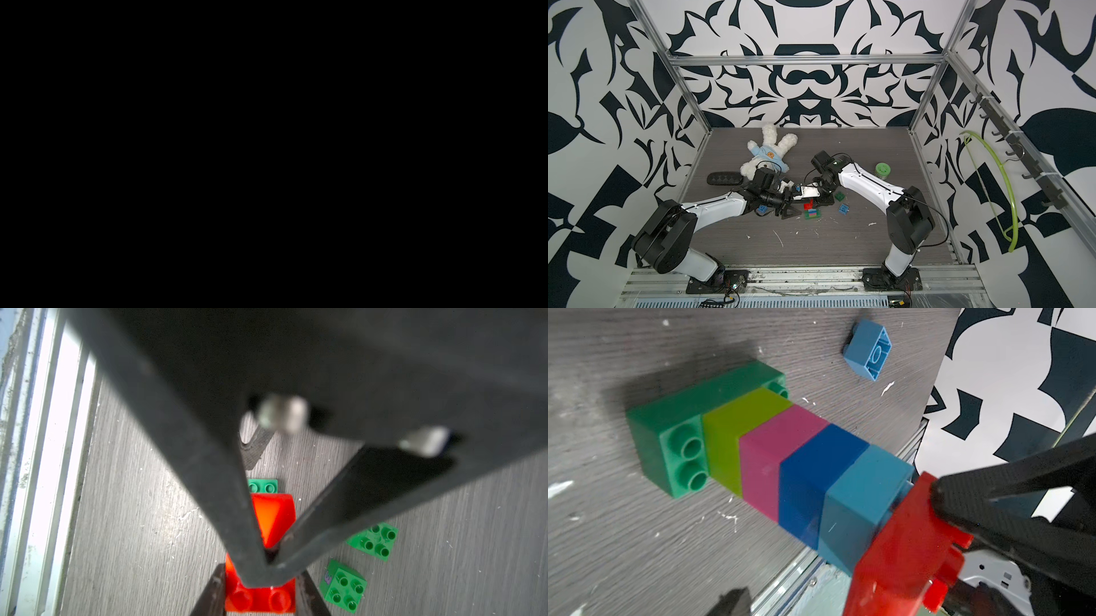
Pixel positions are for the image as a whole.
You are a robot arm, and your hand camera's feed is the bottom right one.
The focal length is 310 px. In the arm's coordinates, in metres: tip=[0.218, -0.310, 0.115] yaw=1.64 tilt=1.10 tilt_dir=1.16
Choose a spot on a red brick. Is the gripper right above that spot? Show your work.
Red brick: pixel (900, 564)
Going straight down, the gripper lands at: (857, 606)
Gap right in the image ≈ 0.012 m
Gap up in the image ≈ 0.016 m
Image right, in the arm's axes = (cos(yaw), sin(yaw)) = (cos(1.64), sin(1.64)) = (-0.069, 0.998)
Image up, in the arm's axes = (-sin(yaw), cos(yaw)) = (-0.998, -0.069)
Move = gap right × image right + gap up × image up = 0.012 × (-0.069, 0.998) + 0.016 × (-0.998, -0.069) = (-0.017, 0.011) m
New position = tip + move = (0.218, -0.310) + (-0.017, 0.011) = (0.201, -0.299) m
Length of the move = √((-0.017)² + 0.011²) = 0.02025 m
Lined up (within 0.02 m)? 0.02025 ≥ 0.02, so no
